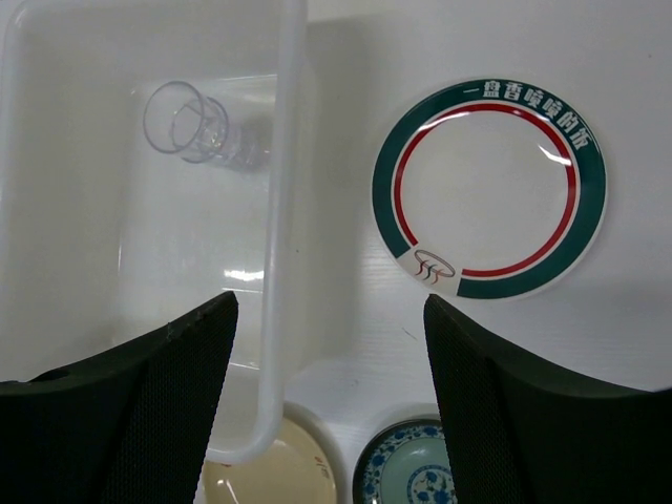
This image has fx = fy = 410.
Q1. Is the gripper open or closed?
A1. Open

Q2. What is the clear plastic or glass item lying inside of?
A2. The white bin

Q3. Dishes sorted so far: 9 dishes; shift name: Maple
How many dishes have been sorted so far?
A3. So far, 9 dishes have been sorted.

Q4. L/R offset to the cup at (200, 130) from the tips? (Unit: inches) Reply in plain English.
A4. 4.8 in to the left.

Q5. How far ahead of the fingertips, along the gripper's axis, is the cup at (200, 130)? (Unit: inches) Reply in plain English.
A5. Looks like 9.0 in.

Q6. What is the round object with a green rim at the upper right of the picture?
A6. A plate

